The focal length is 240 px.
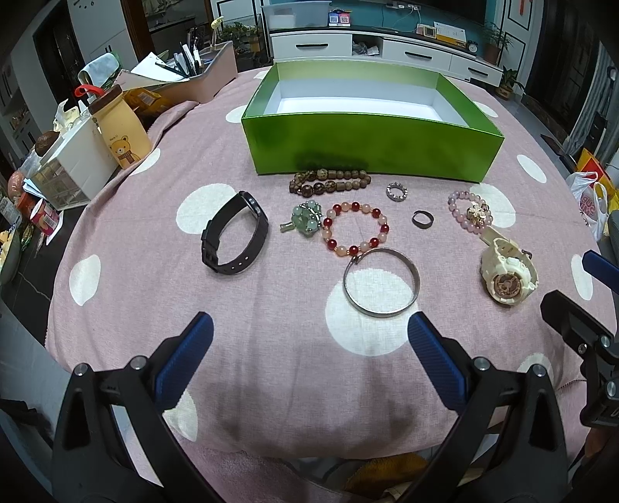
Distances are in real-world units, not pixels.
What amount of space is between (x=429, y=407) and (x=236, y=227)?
0.226 meters

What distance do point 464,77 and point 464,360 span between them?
233.9 centimetres

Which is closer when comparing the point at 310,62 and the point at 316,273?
the point at 316,273

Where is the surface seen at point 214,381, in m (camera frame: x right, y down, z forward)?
(-0.071, 0.102, 0.146)

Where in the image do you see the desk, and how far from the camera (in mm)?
[128, 279], 193 mm

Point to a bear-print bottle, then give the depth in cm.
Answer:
(124,132), 25.3 cm

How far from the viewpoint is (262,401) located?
0.455ft

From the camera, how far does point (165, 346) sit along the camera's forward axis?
0.074 m

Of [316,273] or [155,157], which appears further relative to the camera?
[155,157]

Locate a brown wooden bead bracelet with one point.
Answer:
(329, 182)

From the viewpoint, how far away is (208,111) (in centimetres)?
36.4

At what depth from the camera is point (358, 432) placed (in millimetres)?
123

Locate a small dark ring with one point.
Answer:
(423,219)

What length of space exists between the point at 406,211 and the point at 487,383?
0.614ft

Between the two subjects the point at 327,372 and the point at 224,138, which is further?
the point at 224,138

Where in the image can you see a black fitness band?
[234,234]

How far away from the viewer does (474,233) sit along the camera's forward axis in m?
0.200

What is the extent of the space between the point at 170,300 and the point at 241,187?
0.139 m

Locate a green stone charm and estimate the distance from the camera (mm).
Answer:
[304,221], 206 mm

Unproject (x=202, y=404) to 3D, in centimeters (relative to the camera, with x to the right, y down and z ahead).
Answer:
(-8.0, 11.9, 13.6)

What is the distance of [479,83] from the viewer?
1392 mm

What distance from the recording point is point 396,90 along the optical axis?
0.321 meters

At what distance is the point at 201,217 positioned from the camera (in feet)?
0.746
